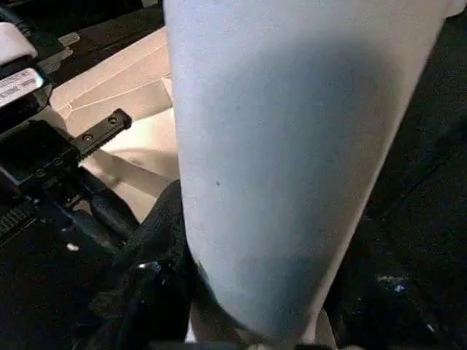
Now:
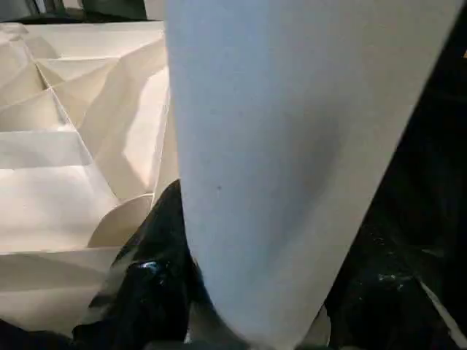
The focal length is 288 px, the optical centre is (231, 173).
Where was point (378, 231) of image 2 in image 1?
on the gripper
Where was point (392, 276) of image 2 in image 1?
on the gripper
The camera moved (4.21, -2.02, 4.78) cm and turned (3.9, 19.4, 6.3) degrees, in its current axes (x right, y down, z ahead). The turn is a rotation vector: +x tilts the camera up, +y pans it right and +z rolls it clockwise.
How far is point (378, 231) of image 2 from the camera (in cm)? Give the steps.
Match in image 1: it moves with the camera, so can't triangulate
Depth ~ 7.8 cm
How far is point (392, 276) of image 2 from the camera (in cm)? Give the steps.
Match in image 1: it moves with the camera, so can't triangulate
Depth ~ 6.5 cm
